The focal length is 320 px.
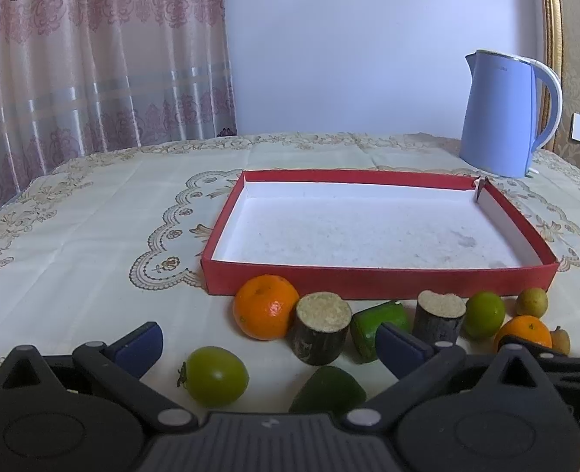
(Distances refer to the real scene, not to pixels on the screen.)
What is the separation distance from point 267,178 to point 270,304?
0.728 feet

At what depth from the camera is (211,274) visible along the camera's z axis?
235 millimetres

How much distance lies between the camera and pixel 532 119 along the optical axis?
44.8 centimetres

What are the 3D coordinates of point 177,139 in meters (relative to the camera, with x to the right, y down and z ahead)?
(-0.434, -0.378, 1.164)

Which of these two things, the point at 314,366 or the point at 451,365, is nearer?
the point at 451,365

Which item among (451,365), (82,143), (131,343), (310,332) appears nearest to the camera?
(451,365)

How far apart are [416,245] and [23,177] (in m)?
0.873

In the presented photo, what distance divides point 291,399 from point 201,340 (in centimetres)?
7.6

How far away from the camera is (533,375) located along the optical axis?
0.212 ft

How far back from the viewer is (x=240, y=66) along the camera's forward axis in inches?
48.20

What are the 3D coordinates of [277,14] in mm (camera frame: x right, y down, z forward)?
(-35, -868, 1052)

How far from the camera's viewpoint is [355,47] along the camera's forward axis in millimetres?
1028

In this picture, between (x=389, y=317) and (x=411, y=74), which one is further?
(x=411, y=74)

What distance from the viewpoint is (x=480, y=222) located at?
340 mm

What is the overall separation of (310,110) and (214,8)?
2.035ft

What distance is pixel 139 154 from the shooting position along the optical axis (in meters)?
0.603

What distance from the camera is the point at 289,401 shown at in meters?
0.168

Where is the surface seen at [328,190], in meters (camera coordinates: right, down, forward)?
(0.047, -0.056, 0.387)

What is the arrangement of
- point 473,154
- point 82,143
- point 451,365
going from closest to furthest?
point 451,365, point 473,154, point 82,143

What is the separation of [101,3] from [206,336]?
3.417 ft

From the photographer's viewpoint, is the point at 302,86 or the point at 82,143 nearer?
the point at 82,143

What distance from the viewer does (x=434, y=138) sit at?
2.216 feet

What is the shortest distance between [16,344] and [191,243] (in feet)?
0.651
